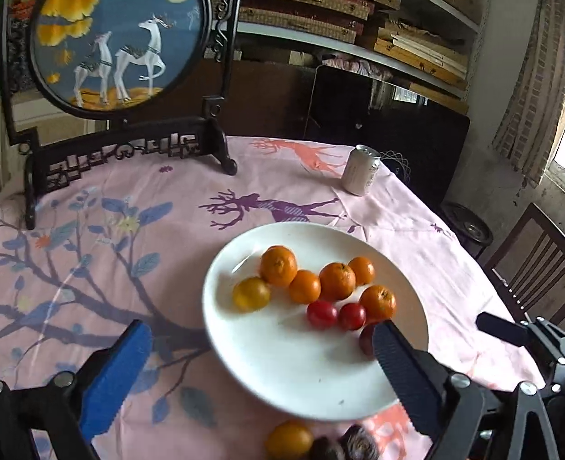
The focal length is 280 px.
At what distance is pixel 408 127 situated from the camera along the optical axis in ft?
4.073

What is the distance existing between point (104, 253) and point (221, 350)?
0.680 ft

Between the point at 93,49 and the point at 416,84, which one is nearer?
the point at 93,49

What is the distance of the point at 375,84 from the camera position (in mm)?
1097

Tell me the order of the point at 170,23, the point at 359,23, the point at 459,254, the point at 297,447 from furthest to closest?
the point at 359,23 → the point at 459,254 → the point at 170,23 → the point at 297,447

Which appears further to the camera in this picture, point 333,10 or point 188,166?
point 333,10

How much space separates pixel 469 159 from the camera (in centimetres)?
137.9

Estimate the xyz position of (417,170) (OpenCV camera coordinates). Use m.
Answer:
(0.734, -0.324, 1.373)

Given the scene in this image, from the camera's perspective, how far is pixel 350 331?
0.290 meters

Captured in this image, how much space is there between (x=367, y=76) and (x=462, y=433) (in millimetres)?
1301

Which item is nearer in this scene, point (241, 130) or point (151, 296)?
point (151, 296)

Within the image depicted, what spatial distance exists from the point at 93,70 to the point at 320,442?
1.747 ft

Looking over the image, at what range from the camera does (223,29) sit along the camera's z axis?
0.402 meters

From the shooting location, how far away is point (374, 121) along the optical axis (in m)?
1.198

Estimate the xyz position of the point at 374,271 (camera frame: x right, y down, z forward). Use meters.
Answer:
(0.118, 0.052, 0.341)

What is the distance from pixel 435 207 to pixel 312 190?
128.7 centimetres

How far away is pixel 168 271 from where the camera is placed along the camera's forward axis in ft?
0.995

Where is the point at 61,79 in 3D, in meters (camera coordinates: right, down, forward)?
(-0.317, -0.229, 0.269)

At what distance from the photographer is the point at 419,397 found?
0.233ft

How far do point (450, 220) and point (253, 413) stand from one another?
1.373 m

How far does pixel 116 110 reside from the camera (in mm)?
367

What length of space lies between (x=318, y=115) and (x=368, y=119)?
241mm

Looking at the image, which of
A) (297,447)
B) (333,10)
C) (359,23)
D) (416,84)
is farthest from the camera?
(416,84)
